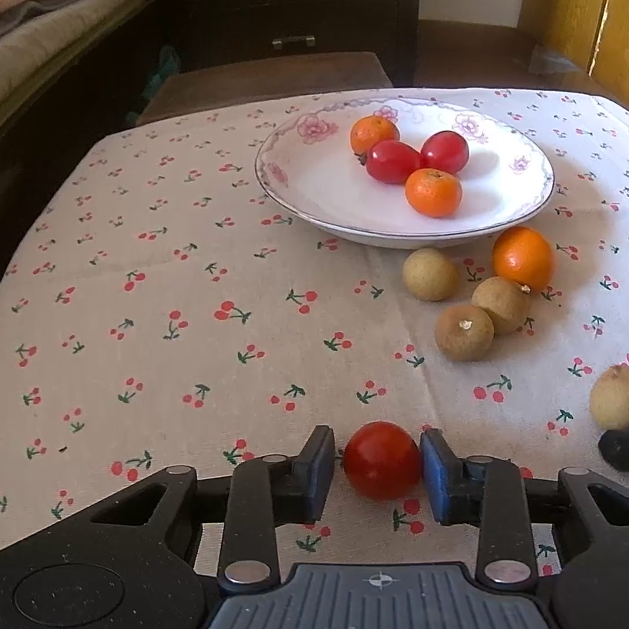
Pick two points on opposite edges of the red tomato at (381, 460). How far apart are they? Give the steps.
Physical size: about 2.7 cm
Opposite edges: (374, 422), (389, 500)
Apparent size = sqrt((389 - 374)^2 + (500 - 422)^2) = 79 px
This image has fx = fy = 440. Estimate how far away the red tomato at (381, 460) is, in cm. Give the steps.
Distance = focal length * physical size / apparent size = 440 * 2.7 / 79 = 15.0 cm
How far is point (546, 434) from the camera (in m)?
0.177
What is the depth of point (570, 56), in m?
0.938
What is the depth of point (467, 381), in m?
0.192
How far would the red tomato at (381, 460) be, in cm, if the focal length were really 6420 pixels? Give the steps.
Distance = focal length * physical size / apparent size = 6420 * 2.7 / 79 = 219.4 cm
